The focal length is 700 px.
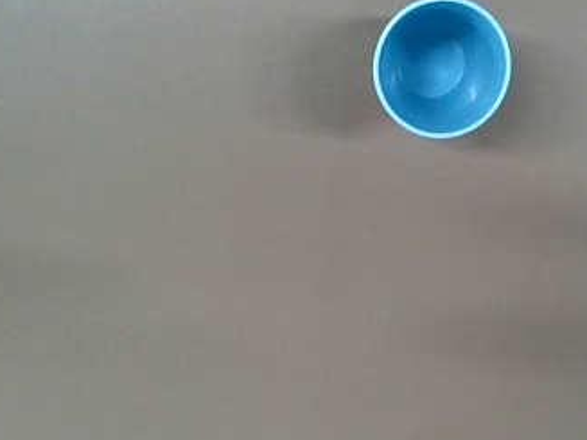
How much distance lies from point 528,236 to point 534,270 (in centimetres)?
2.8

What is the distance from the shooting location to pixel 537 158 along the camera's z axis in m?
0.493

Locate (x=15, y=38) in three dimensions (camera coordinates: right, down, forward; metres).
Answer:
(-0.194, -0.127, 0.520)

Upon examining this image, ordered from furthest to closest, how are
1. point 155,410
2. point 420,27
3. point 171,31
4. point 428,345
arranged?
point 155,410
point 428,345
point 171,31
point 420,27

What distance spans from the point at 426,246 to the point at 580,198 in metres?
0.121

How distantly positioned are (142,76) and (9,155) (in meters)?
0.118

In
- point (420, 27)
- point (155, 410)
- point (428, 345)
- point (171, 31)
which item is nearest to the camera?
point (420, 27)

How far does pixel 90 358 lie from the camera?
1.891 feet

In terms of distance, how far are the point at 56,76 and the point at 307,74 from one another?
180 millimetres

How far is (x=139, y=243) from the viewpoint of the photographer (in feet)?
1.793

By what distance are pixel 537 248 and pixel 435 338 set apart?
4.18 inches

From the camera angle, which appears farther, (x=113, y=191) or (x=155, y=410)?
(x=155, y=410)

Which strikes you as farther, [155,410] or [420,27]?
[155,410]

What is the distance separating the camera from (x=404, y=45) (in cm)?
48.8

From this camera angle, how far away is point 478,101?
0.430 metres

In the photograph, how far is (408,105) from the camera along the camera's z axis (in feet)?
1.518

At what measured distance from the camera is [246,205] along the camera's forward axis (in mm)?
529

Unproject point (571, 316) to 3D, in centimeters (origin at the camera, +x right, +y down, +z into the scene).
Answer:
(21.7, 7.6, 51.8)

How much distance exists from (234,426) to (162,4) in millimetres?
331

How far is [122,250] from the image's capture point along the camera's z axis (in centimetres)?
55.0

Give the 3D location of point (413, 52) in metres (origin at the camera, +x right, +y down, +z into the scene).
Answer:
(0.085, -0.118, 0.488)

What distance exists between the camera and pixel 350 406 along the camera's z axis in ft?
1.836

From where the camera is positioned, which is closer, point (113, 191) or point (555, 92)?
point (555, 92)
